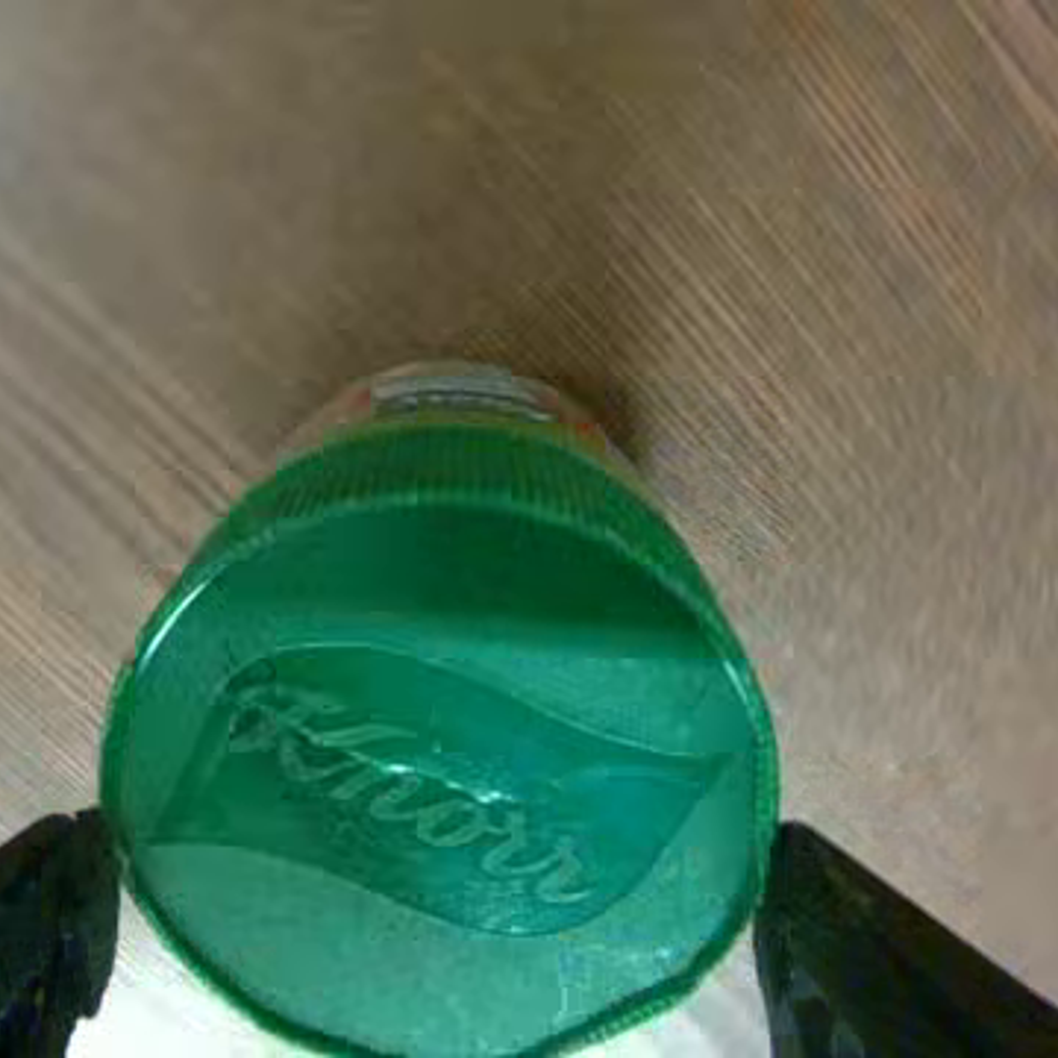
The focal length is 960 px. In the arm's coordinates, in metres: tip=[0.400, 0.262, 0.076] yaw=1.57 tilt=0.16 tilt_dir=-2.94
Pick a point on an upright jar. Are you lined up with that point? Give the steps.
Upright jar: at (442, 780)
Spot straight below the gripper: (406, 875)
Error right in the image ≈ 0.004 m
Error up in the image ≈ 0.012 m
Image right, in the arm's axes = (cos(yaw), sin(yaw)) = (cos(1.57), sin(1.57)) = (0.001, 1.000)
Image up, in the arm's axes = (-sin(yaw), cos(yaw)) = (-1.000, 0.001)
Move = error right × image right + error up × image up = 0.004 × (0.001, 1.000) + 0.012 × (-1.000, 0.001) = (-0.012, 0.004) m
Target = tip + move = (0.400, 0.262) + (-0.012, 0.004) = (0.388, 0.266) m
Distance to move = √((-0.012)² + 0.004²) = 0.013 m
Lined up (within 0.02 m)? 0.013 < 0.02, so yes
